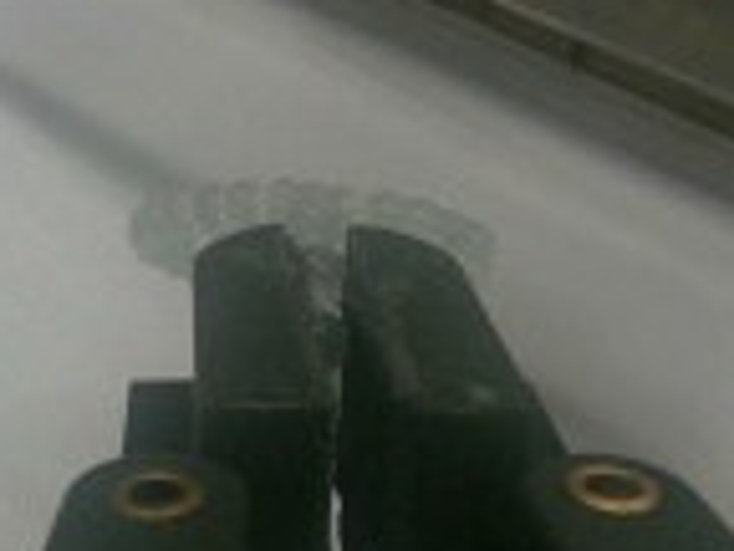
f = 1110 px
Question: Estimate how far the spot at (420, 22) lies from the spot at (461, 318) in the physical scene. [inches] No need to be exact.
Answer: about 8 inches

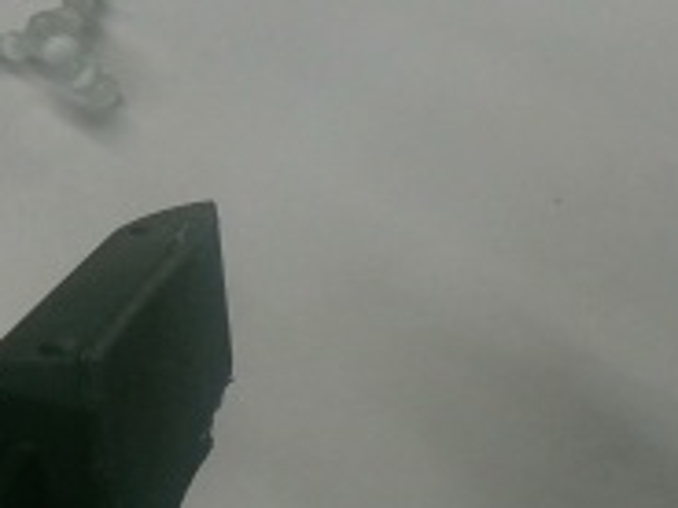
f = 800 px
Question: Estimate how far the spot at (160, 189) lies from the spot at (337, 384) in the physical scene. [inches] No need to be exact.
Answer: about 2 inches

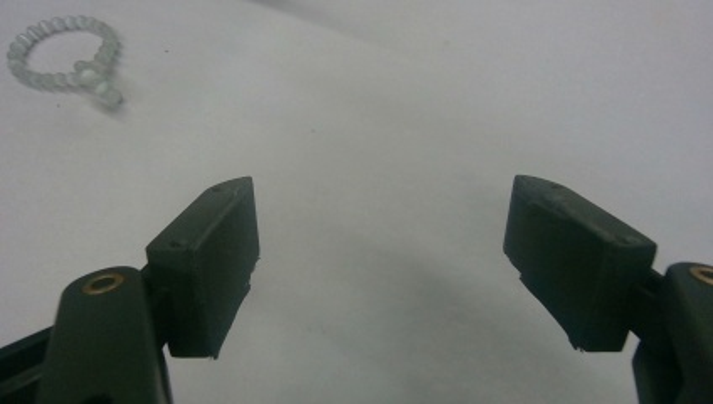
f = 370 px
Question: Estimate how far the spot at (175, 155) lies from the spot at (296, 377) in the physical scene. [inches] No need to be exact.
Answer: about 4 inches

